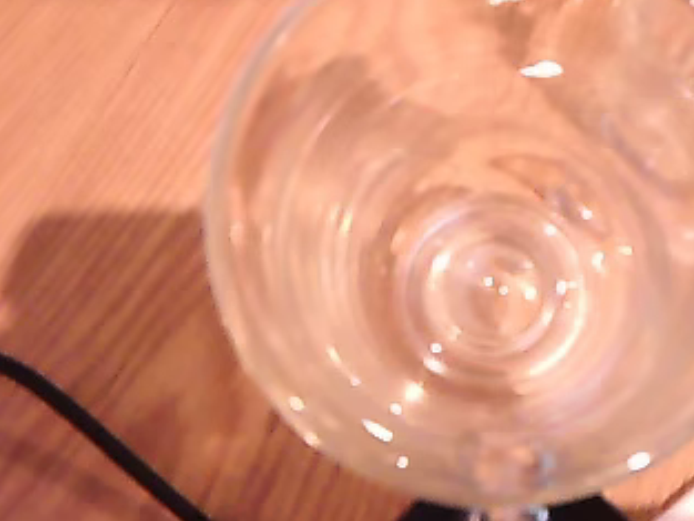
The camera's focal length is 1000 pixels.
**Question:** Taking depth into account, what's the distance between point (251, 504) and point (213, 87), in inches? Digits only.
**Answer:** 4.4

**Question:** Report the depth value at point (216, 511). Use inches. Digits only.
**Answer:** 9.3

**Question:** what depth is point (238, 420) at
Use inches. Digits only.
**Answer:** 9.6

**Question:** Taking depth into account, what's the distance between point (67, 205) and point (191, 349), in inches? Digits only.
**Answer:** 2.0

